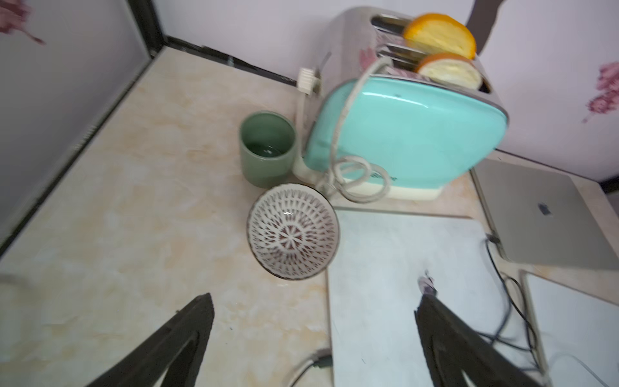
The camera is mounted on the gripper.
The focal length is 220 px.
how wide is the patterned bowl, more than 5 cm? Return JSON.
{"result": true}
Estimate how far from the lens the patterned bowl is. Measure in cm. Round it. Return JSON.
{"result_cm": 30}
